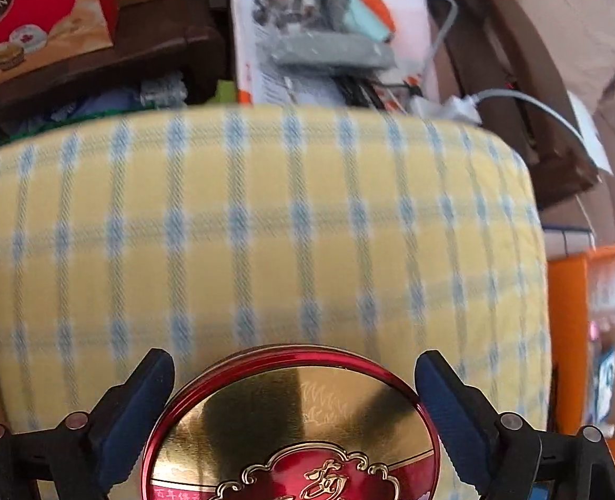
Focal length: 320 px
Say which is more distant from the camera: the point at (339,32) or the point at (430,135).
point at (339,32)
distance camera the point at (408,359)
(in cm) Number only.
14.4
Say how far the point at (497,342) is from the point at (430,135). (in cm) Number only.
12.7
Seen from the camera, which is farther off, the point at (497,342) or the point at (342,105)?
point at (342,105)
